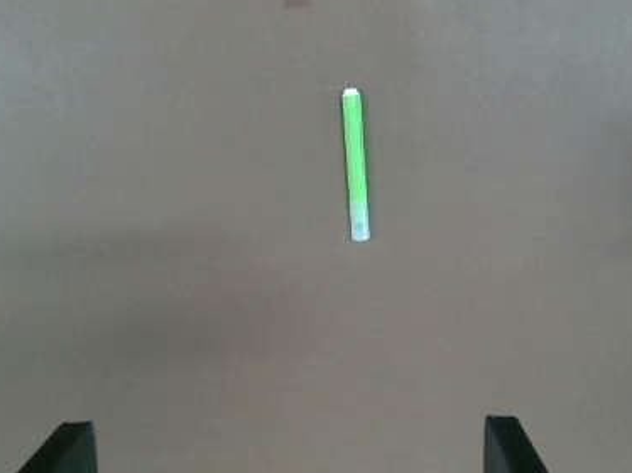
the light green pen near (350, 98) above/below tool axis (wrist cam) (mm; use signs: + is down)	-99
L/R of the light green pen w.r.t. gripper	right
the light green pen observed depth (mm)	562
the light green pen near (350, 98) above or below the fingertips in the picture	above
